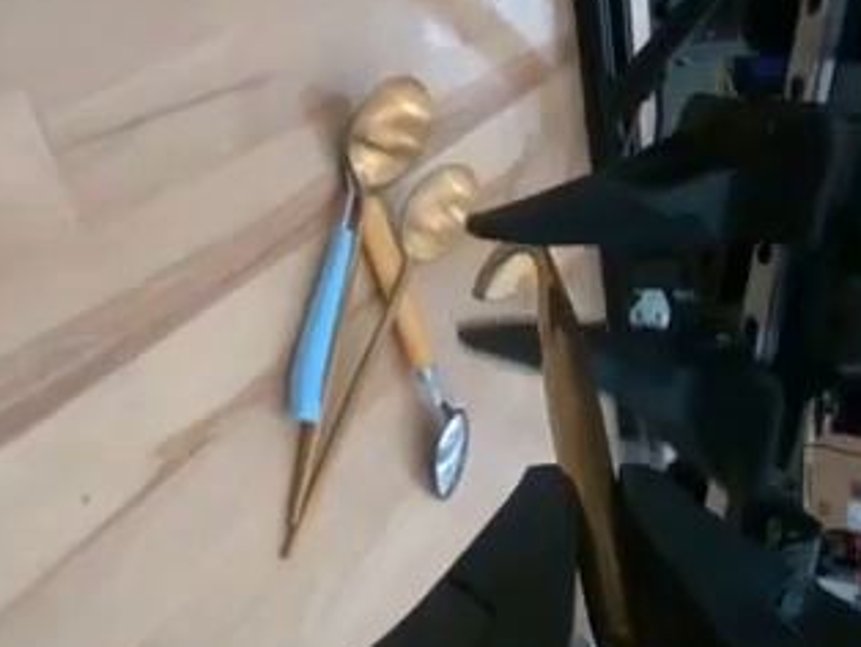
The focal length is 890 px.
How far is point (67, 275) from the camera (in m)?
0.28
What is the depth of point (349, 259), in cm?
40.1
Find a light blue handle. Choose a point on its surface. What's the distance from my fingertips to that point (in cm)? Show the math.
Where the fingertips would meet: at (593, 498), depth ≈ 10.9 cm
Light blue handle: at (311, 368), depth ≈ 37.8 cm
Forward = object depth - fingertip depth = 37.8 - 10.9 = 26.9 cm
Right of the fingertips ≈ -9.4 cm
Down from the fingertips ≈ -0.9 cm
Straight-line distance = √(forward² + right² + down²) = √(26.9² + (-9.4)² + (-0.9)²) = 28.5 cm
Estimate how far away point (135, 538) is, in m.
0.31
